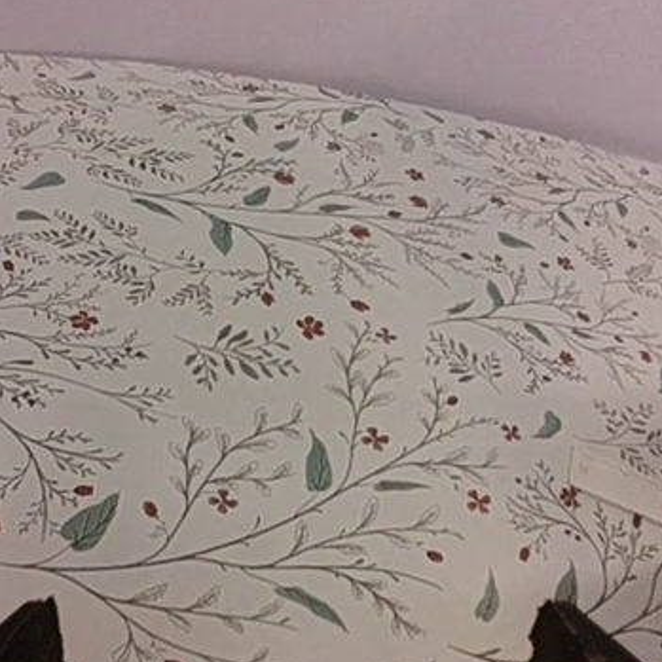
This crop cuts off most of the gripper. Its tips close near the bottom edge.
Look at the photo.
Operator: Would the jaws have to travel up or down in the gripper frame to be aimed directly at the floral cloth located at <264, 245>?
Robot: down
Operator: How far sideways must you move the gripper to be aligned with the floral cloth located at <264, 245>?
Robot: 2.2 centimetres to the left
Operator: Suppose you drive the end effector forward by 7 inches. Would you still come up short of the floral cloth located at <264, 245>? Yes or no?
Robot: yes
